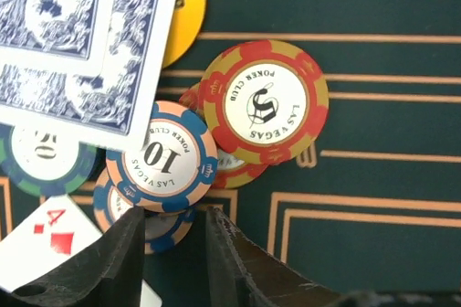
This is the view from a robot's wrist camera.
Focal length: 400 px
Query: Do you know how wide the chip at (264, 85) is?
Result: ~1.6 inches
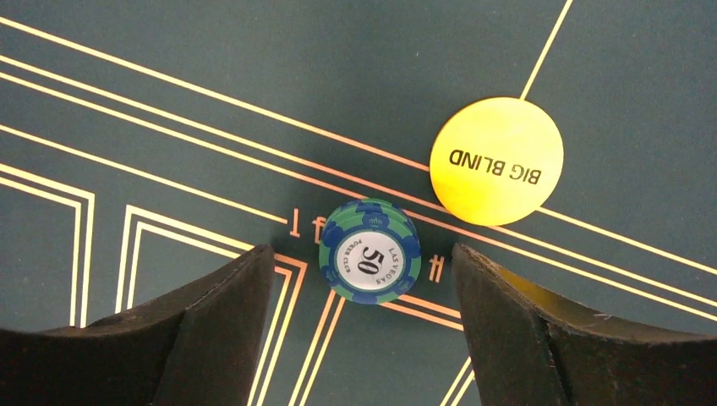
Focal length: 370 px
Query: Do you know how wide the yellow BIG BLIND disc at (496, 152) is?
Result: ~1.9 inches
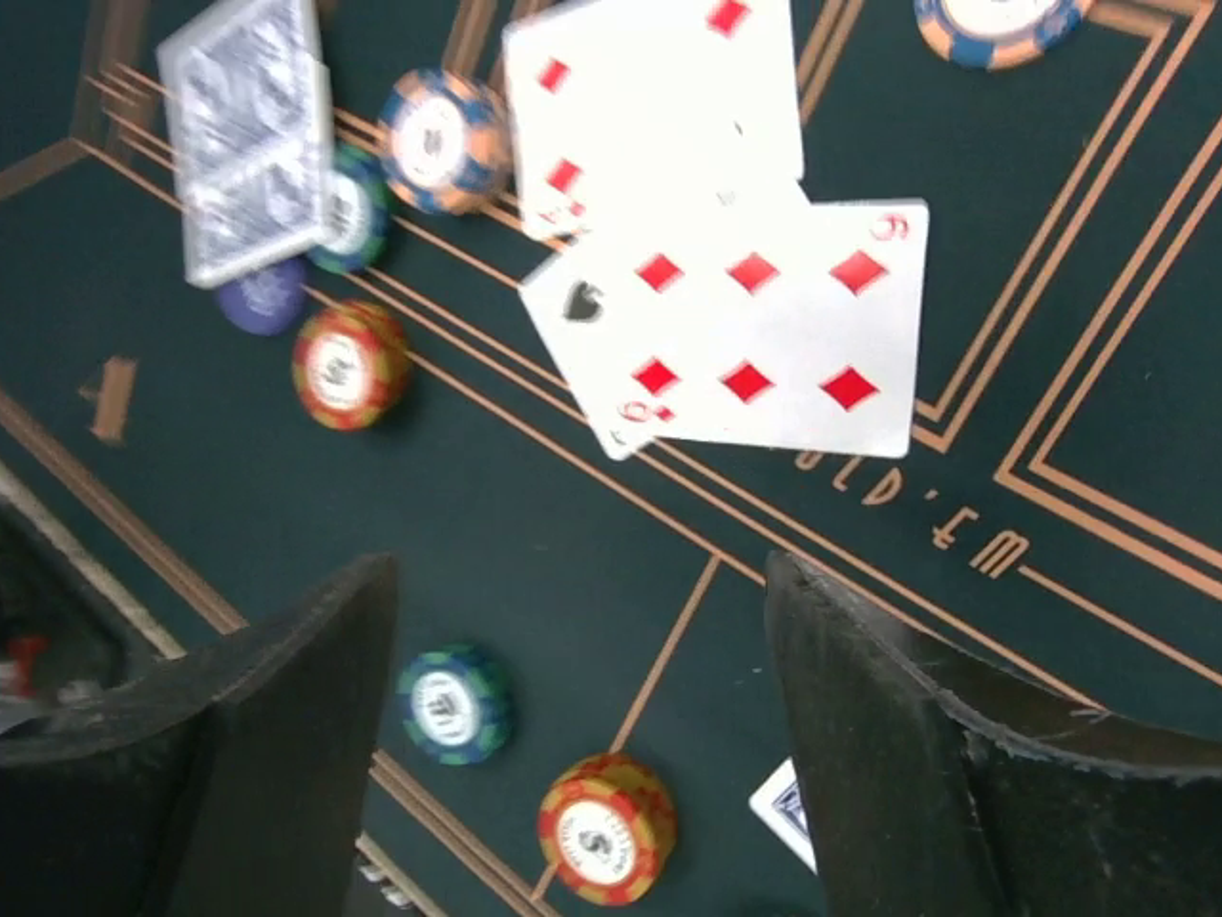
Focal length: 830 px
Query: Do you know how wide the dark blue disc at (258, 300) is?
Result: ~1.0 inches
